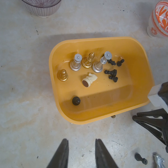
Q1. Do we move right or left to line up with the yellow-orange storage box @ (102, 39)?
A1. right

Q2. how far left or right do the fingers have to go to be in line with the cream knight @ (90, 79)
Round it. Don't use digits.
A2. right by three centimetres

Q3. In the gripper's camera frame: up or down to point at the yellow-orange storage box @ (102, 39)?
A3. up

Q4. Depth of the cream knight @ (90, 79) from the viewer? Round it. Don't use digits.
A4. twenty-five centimetres

